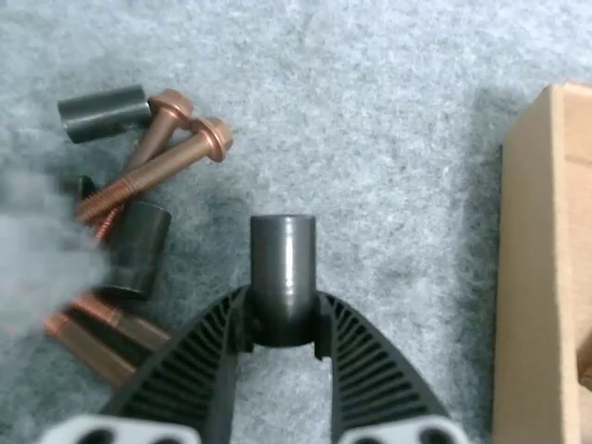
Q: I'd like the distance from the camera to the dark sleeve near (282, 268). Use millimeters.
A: 114 millimeters
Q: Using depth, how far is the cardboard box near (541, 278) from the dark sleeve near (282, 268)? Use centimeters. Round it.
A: 10 centimeters
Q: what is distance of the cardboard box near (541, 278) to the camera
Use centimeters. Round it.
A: 15 centimeters
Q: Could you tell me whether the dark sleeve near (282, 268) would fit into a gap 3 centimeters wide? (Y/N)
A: Y
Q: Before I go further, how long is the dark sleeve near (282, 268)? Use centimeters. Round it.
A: 4 centimeters
